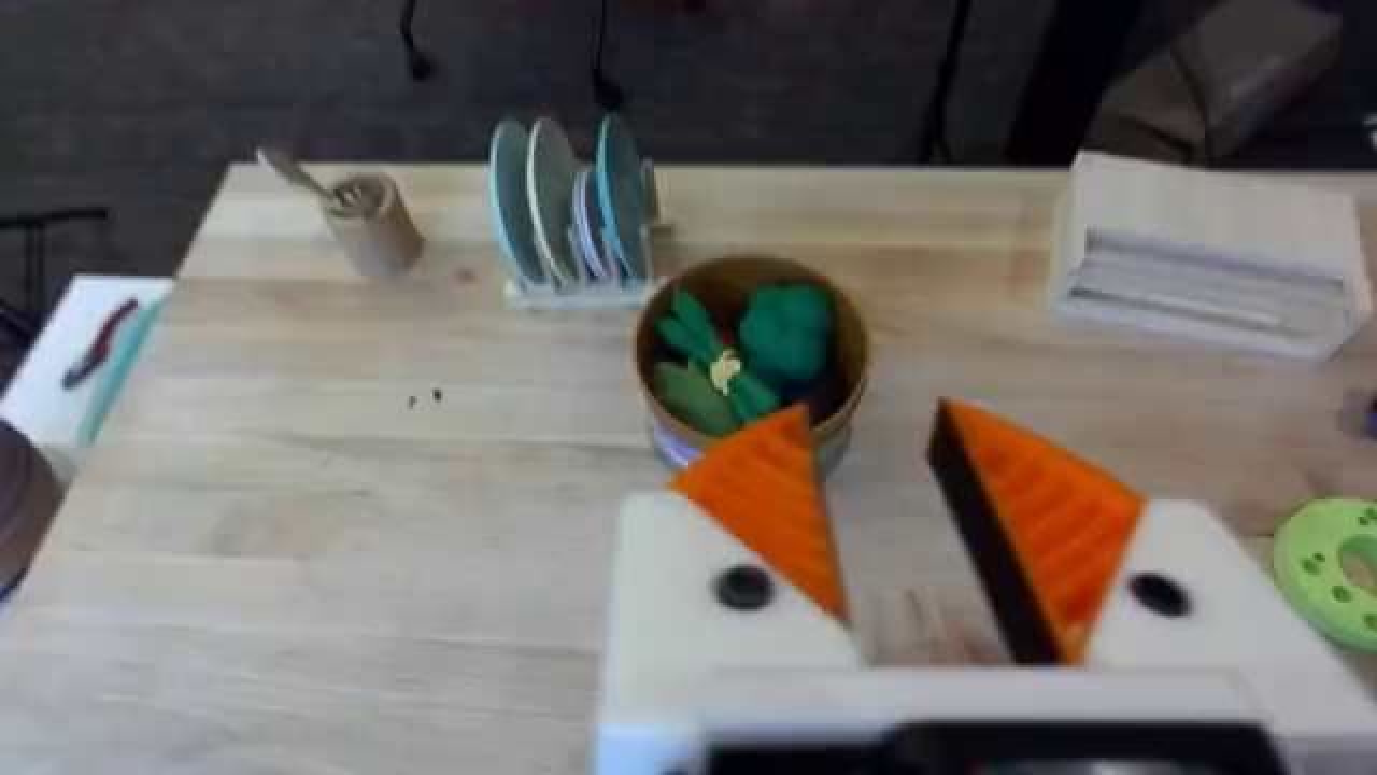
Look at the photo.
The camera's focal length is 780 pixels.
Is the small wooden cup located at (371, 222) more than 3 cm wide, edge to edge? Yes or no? Yes.
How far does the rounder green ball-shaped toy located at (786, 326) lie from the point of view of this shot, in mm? Somewhere near 464 mm.
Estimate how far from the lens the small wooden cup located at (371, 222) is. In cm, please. Approximately 59.0 cm.
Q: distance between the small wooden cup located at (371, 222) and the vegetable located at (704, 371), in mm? That's roughly 291 mm.
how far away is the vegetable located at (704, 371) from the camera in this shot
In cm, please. It's about 49.2 cm away.
